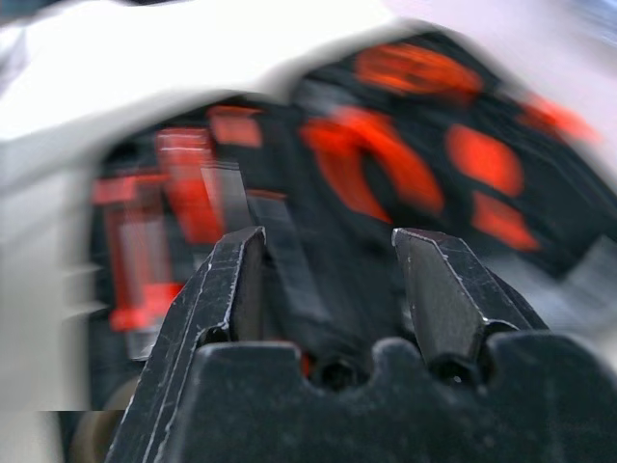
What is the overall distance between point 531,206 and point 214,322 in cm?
19.3

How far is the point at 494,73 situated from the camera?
25.1cm

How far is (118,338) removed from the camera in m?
0.20

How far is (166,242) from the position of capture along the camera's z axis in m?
0.23

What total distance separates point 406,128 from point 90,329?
0.705 ft

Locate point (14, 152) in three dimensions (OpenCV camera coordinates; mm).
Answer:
(-252, -66, 328)

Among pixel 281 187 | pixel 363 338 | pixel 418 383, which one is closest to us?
pixel 418 383

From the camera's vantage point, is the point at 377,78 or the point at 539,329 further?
the point at 377,78

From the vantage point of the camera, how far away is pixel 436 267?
7.9 cm

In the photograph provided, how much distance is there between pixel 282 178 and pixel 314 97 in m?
0.07

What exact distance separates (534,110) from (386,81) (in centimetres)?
9.3

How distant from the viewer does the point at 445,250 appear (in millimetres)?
79

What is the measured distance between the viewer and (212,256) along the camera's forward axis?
0.262ft

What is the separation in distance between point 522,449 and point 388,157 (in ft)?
0.64

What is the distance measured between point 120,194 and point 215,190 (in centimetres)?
6.7

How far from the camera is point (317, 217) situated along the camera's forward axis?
217mm

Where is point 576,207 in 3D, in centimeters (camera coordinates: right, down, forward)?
(14.0, -1.1, 19.6)

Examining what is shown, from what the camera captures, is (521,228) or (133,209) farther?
(133,209)

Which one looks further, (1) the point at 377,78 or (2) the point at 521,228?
(1) the point at 377,78

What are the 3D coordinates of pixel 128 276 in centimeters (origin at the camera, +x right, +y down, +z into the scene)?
(-10.2, 2.7, 22.0)

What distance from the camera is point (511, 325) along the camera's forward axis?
62mm

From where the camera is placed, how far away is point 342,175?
229 mm

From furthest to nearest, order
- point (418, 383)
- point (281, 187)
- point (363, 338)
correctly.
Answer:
point (281, 187)
point (363, 338)
point (418, 383)
